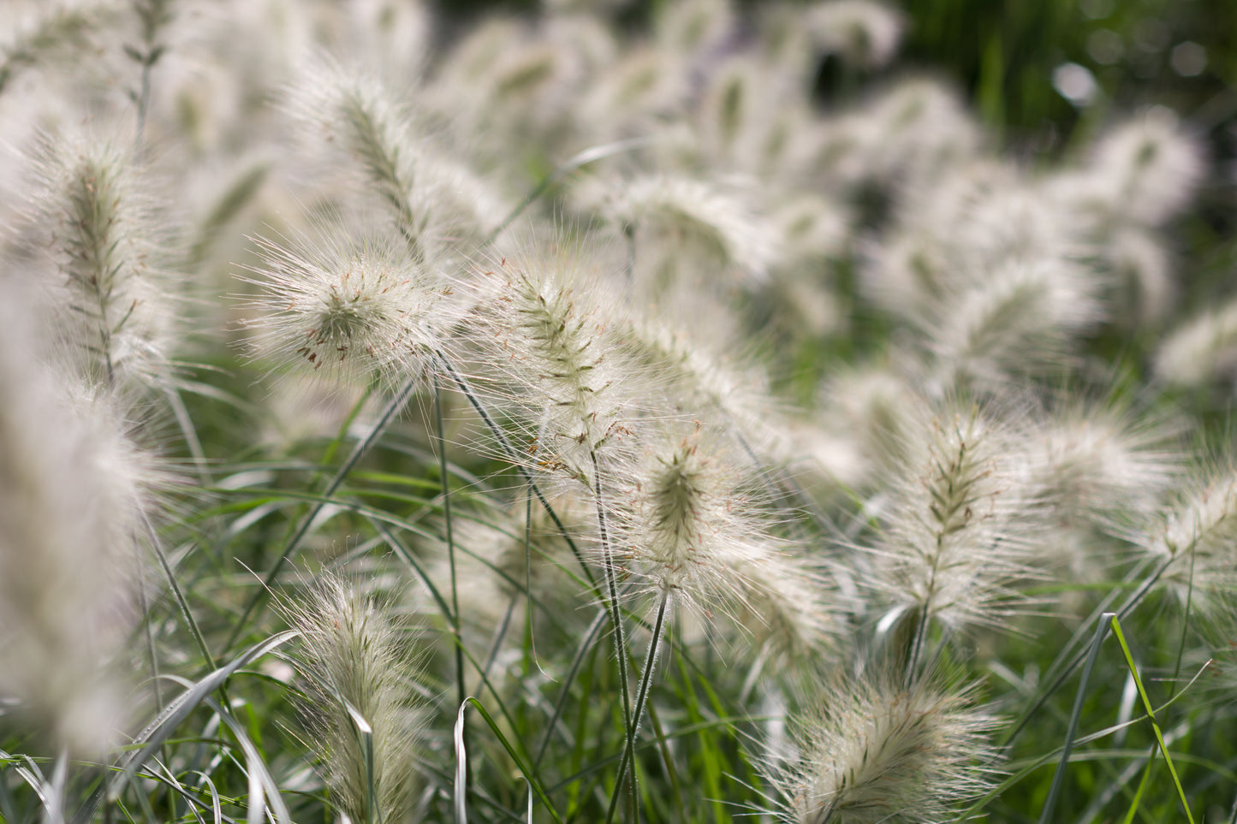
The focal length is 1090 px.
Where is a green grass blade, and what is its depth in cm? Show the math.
Position in the image: (1152, 716)
Endpoints: (1115, 615), (1192, 823)
Size in the image = √((1192 - 1115)² + (823 - 615)²) = 222 px
Actual size ≈ 8.0 cm
Depth = focal length × actual size / size in the image = 1090 × 8.0 / 222 = 39.3 cm
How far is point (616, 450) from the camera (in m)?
0.397
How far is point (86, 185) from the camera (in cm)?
44.4
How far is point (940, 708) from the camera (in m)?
0.396
